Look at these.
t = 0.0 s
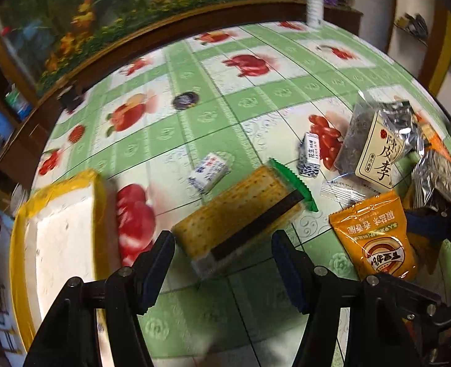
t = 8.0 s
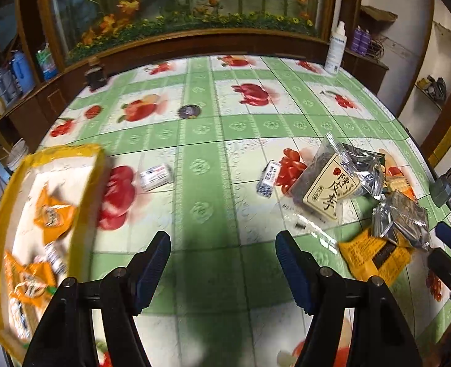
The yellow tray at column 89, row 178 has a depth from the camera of 6.3 inches.
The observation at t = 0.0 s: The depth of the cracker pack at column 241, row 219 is 5.1 inches.
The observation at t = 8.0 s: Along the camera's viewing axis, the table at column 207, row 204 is 7.5 inches out.
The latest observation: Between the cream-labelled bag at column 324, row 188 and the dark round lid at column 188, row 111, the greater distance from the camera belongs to the dark round lid.
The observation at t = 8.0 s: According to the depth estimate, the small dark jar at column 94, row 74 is 13.9 inches from the camera.
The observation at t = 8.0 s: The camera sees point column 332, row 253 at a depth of 6.2 inches.
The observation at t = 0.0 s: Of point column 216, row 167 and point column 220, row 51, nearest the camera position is point column 216, row 167.
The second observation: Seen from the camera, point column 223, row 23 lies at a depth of 32.9 inches.
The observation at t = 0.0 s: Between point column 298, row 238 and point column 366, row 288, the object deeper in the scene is point column 298, row 238.
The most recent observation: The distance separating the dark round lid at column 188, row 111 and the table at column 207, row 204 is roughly 6.6 inches.
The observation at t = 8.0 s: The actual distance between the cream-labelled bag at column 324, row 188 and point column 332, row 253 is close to 2.6 inches.
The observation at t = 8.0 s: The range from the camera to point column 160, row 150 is 9.3 inches.
